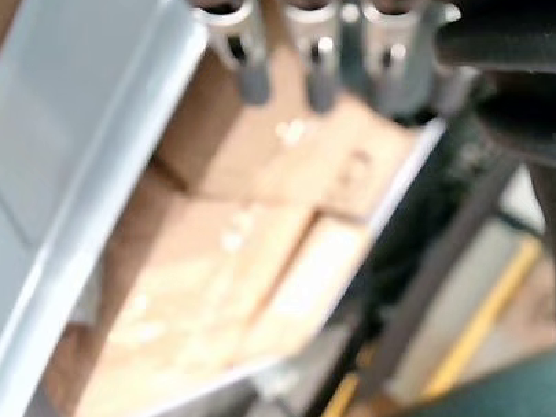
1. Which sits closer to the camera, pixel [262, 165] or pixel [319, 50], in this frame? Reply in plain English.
Pixel [319, 50], it seems.
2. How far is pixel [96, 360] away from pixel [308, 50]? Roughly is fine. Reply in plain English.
Estimated: 302 mm.
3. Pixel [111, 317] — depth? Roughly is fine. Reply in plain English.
Its depth is about 334 mm.
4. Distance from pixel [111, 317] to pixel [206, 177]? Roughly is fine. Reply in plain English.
131 mm
